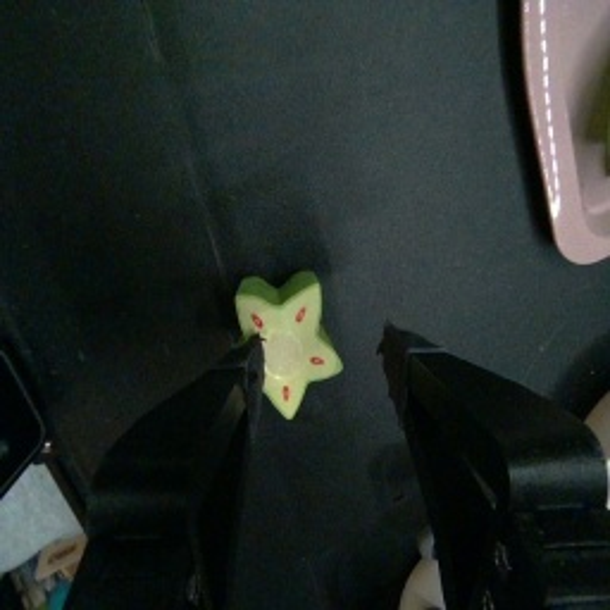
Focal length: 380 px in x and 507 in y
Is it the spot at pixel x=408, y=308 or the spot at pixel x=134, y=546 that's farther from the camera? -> the spot at pixel x=408, y=308
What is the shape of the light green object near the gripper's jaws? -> A five-pointed star.
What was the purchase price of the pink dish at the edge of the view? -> The price of the pink dish cannot be determined from the photo.
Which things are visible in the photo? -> The photo shows a green piece with red markings, black gripper jaws, part of a pink dish, a dark surface, and some partly visible pale and dark objects at the edges.
